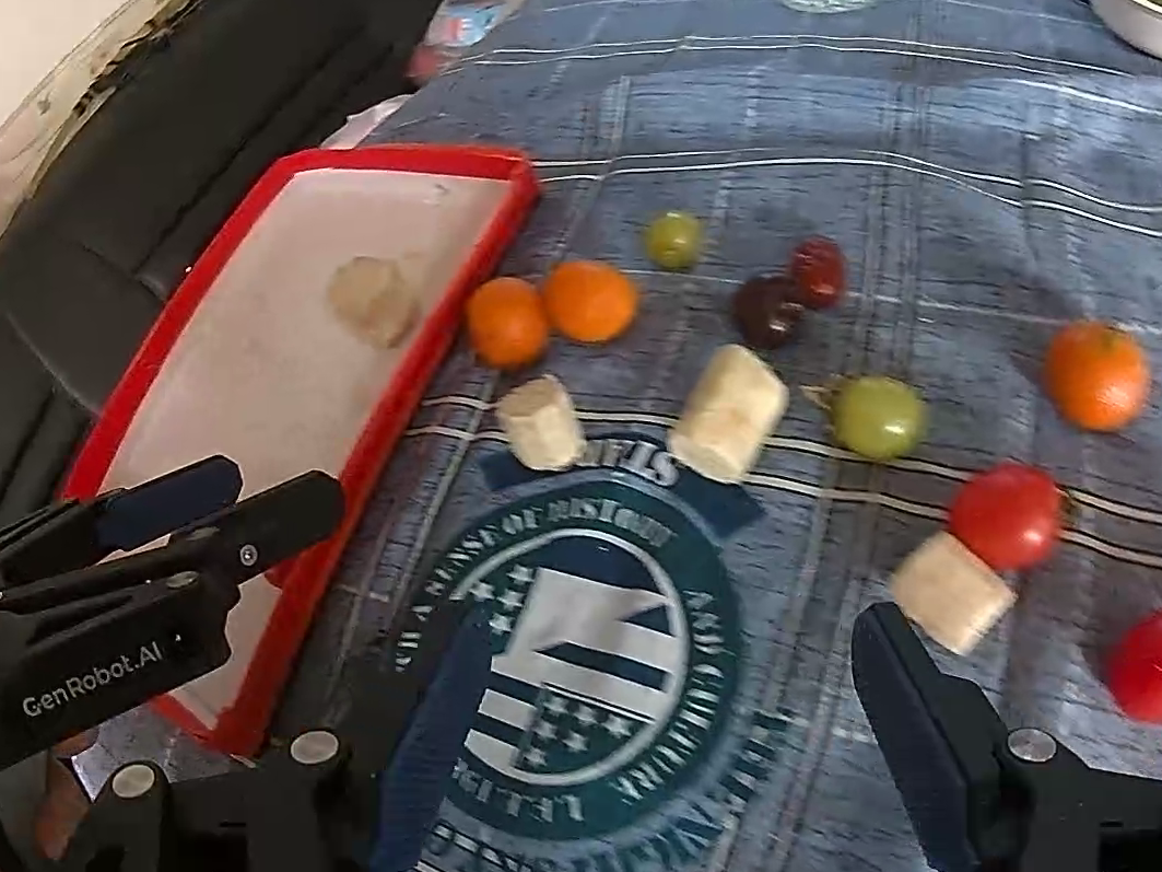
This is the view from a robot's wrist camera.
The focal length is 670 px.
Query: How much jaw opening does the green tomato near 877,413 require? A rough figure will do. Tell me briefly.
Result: About 0.03m.
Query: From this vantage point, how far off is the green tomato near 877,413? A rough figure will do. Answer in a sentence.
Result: The camera is 0.20m from the green tomato near 877,413.
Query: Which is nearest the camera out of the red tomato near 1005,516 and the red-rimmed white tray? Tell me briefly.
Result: The red tomato.
